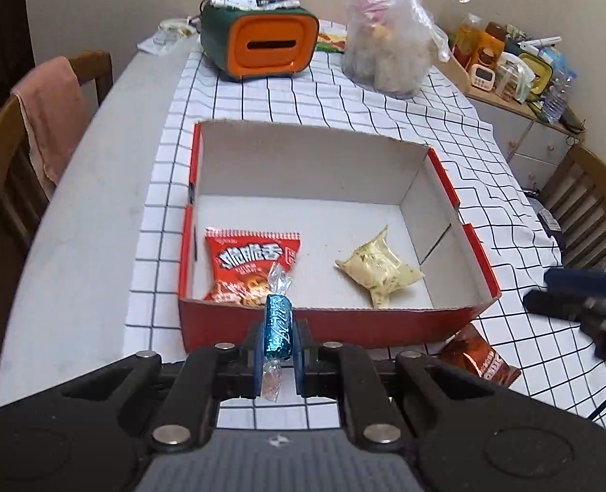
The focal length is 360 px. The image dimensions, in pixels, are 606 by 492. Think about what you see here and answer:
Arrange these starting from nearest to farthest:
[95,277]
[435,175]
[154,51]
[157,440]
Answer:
[157,440], [95,277], [435,175], [154,51]

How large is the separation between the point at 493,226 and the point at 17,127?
826 millimetres

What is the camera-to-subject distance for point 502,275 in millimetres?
463

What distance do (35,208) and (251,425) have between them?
1.946 ft

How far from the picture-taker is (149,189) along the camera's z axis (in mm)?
417

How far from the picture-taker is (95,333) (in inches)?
11.75

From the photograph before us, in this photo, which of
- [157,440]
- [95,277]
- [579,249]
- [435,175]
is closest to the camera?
[157,440]

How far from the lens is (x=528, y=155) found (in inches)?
39.39

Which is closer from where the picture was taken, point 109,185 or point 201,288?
point 201,288

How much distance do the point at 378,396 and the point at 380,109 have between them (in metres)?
0.68

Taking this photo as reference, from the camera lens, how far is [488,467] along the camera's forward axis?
0.05 meters

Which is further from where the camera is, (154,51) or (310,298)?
(154,51)

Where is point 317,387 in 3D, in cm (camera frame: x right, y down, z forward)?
(0.5, 4.0, 9.6)

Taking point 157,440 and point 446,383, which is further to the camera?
point 446,383

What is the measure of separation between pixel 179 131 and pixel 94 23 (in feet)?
2.42

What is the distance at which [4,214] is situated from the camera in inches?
16.68

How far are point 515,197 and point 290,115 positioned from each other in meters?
0.44

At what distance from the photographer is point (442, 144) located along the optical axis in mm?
644

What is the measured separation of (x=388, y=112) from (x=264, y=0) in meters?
0.33

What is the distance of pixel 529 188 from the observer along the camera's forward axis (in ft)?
3.67

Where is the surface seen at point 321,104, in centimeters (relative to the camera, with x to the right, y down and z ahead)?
(3.6, -26.1, 62.9)

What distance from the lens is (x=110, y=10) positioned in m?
0.78

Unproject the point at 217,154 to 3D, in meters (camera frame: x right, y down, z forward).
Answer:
(-0.095, -0.103, 0.387)
